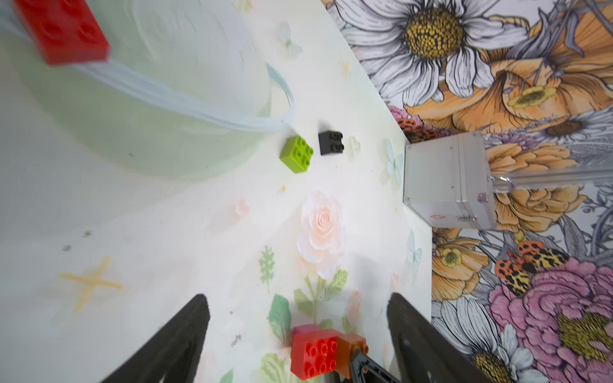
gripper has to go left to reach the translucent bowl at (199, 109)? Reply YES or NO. YES
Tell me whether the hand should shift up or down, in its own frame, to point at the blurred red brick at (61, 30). up
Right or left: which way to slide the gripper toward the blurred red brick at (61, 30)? left
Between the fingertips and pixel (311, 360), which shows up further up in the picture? the fingertips
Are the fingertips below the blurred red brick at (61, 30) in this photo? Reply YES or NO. YES
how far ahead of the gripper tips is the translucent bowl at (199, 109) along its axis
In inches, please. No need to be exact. about 6 in
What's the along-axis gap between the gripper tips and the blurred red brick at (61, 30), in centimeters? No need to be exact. about 9 cm
